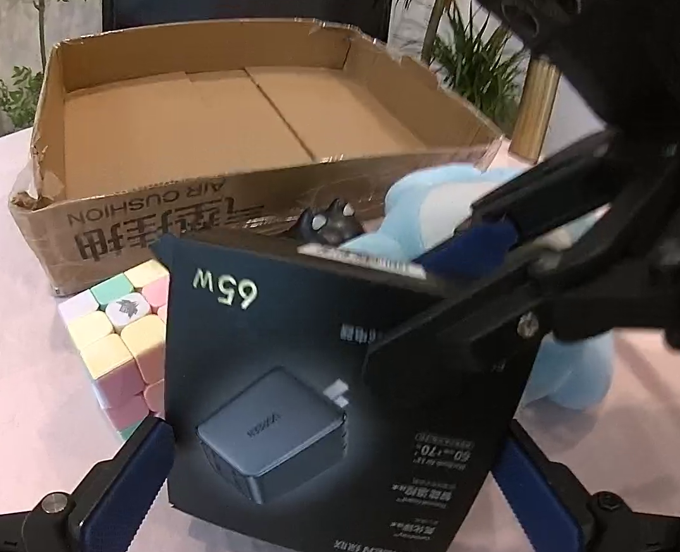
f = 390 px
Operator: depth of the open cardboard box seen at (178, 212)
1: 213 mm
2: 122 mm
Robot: 1
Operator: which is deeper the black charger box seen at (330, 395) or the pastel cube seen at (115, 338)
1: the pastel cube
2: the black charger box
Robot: 1
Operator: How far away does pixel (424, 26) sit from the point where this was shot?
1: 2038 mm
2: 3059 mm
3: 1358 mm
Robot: 3
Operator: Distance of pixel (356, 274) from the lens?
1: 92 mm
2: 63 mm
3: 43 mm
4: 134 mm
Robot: 1
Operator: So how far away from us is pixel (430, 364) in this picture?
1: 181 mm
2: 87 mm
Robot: 2
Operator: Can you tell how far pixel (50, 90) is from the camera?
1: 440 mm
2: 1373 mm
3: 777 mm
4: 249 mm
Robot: 4
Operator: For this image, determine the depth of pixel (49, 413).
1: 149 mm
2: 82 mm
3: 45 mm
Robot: 1
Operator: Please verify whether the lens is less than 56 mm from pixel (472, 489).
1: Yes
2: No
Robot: 2
